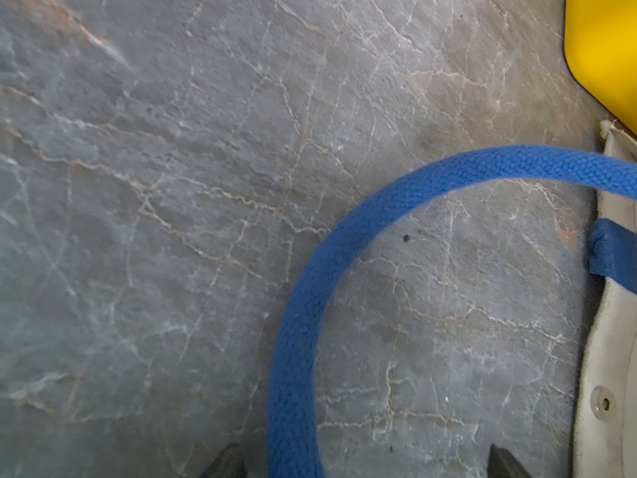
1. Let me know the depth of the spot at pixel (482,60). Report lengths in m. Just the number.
0.159
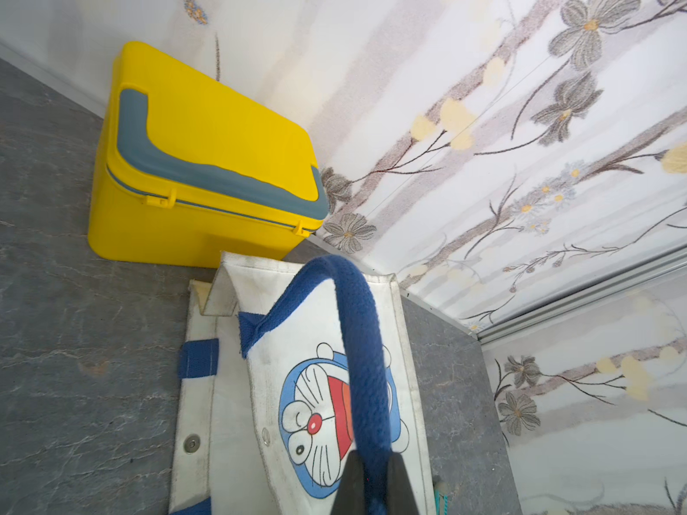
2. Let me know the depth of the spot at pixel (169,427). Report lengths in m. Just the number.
0.298
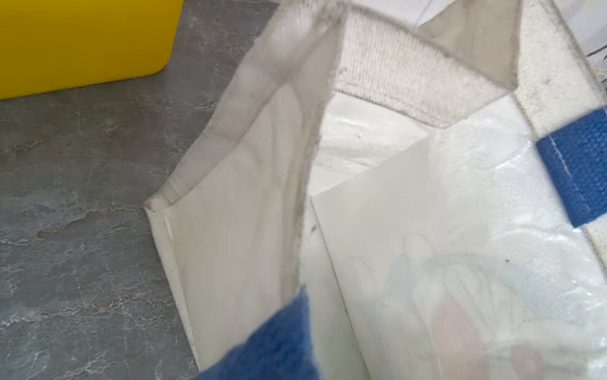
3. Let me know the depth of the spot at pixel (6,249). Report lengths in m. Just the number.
0.239
